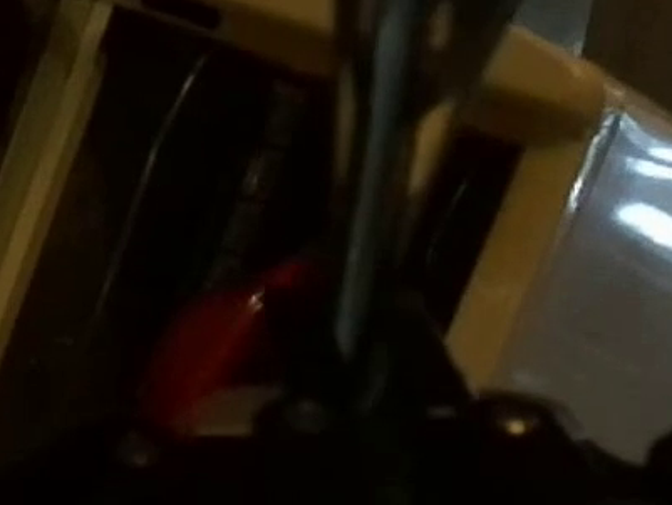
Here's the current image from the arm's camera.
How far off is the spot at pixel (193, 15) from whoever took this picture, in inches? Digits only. 14.9
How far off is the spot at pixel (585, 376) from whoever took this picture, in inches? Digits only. 14.8
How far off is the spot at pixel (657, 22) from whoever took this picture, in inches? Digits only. 68.9
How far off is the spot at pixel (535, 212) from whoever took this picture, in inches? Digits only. 12.5
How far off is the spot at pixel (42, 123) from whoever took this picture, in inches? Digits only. 15.5
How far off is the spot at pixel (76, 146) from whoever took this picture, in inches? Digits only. 16.2
